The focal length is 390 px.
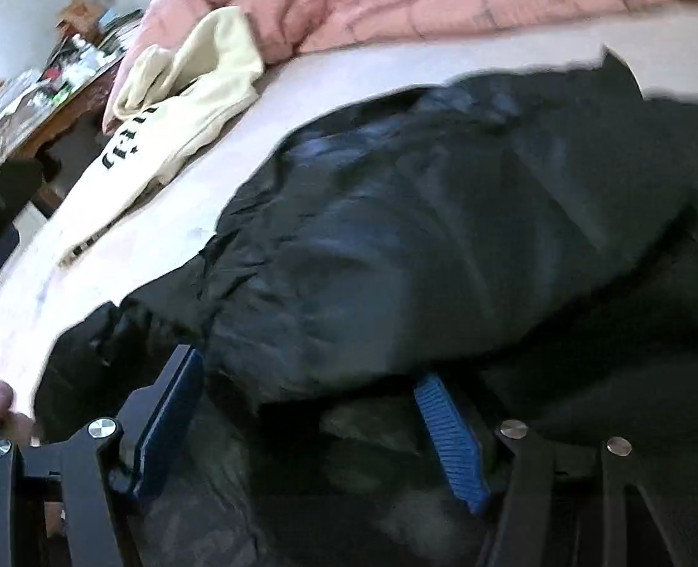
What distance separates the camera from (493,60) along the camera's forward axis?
35.9 cm

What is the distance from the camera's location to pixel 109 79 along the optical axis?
117.1 centimetres

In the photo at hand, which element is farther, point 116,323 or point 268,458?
point 116,323

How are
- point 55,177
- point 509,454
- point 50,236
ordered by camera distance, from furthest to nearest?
point 55,177
point 50,236
point 509,454

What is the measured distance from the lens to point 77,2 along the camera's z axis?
111.1 centimetres

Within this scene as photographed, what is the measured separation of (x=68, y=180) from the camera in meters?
1.367

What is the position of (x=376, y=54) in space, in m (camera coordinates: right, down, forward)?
(0.047, -0.332, 0.493)

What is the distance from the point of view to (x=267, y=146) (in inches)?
17.18

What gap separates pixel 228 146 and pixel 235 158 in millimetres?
53

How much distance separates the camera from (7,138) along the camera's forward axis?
913 millimetres

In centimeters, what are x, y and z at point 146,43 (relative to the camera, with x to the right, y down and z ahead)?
(-42.2, -51.0, 62.2)

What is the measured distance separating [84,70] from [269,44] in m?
1.170

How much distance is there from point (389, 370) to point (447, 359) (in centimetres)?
1.8

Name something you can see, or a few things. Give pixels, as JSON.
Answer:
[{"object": "jacket", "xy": [467, 216]}]

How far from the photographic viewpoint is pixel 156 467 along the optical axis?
2.75 inches

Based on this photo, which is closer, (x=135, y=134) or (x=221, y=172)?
(x=221, y=172)

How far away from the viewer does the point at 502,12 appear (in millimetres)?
369

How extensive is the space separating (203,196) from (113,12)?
1651mm
